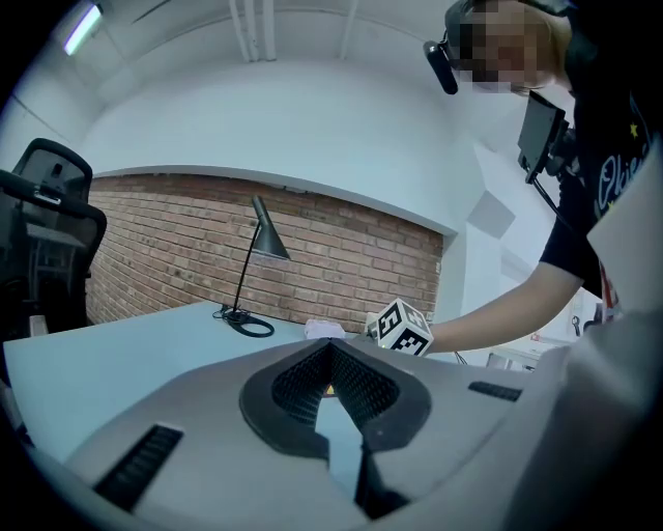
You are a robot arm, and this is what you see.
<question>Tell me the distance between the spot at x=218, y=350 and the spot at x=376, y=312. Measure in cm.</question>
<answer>70.3 centimetres</answer>
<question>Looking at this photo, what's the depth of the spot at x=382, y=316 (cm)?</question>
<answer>26.1 centimetres</answer>
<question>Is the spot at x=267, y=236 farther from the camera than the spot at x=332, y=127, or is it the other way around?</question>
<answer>the spot at x=332, y=127</answer>
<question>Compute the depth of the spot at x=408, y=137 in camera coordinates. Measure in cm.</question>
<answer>78.1 centimetres</answer>
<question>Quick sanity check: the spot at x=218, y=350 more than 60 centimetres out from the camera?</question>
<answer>nope</answer>
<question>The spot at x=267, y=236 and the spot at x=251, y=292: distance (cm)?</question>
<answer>33.8 centimetres</answer>
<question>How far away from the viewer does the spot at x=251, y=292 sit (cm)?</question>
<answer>70.5 centimetres</answer>
